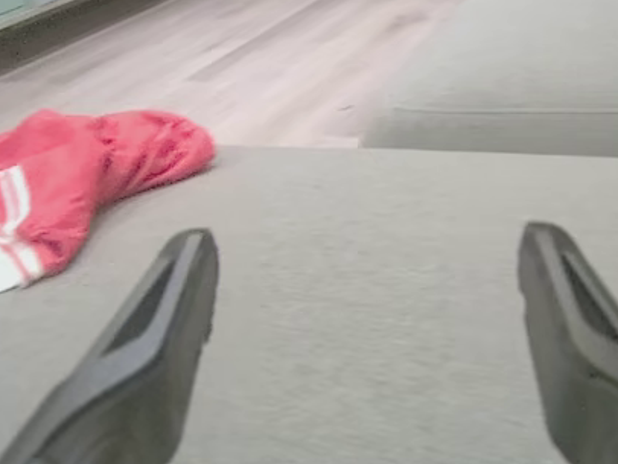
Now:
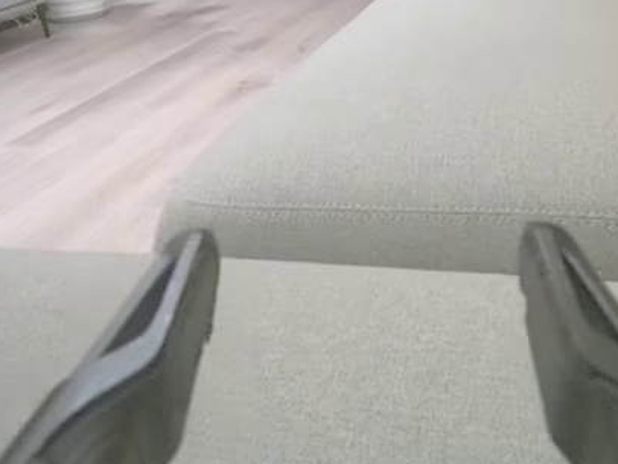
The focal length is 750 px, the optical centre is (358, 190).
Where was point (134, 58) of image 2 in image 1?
out of view
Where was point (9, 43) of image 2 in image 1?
out of view
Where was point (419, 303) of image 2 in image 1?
out of view
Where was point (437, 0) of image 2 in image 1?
out of view
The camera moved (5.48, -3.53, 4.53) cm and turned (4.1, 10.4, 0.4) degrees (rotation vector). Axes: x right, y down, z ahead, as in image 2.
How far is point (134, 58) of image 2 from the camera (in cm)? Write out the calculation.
Match in image 1: out of view, so can't triangulate
Depth by eye ≈ 265.1 cm
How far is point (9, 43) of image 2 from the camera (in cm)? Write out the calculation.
Match in image 1: out of view, so can't triangulate
Depth by eye ≈ 313.0 cm
